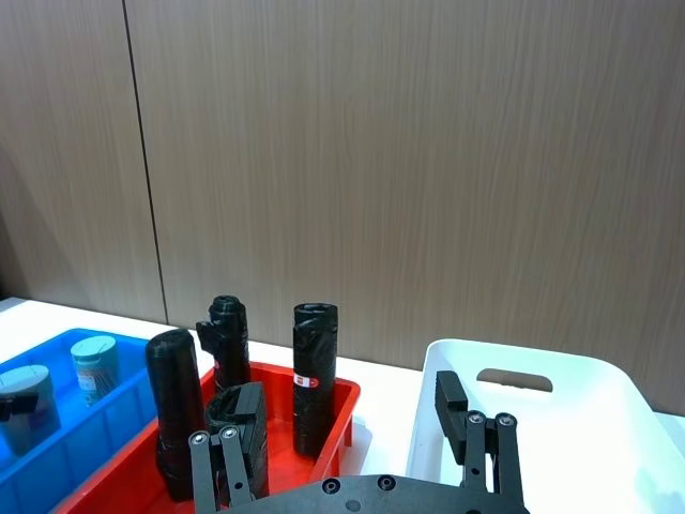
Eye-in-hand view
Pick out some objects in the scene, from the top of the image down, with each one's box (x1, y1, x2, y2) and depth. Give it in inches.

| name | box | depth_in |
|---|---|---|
| black plastic bag roll | [196, 296, 250, 393] | 17.5 |
| black plastic bag roll | [293, 303, 338, 457] | 16.3 |
| blue plastic bin | [0, 329, 156, 514] | 14.3 |
| black plastic bag roll | [146, 329, 204, 501] | 13.9 |
| white plastic bin | [407, 339, 685, 514] | 16.8 |
| red plastic bin | [57, 363, 361, 514] | 14.3 |

